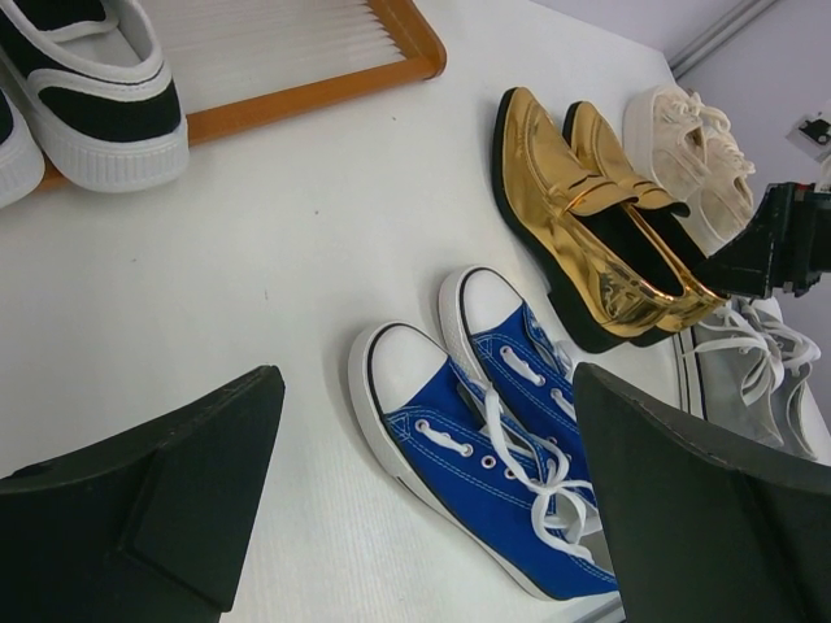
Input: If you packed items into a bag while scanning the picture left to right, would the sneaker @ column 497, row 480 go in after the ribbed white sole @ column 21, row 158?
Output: yes
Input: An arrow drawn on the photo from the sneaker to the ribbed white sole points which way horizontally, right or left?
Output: left
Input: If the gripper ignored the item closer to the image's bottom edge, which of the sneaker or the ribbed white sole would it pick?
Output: the ribbed white sole
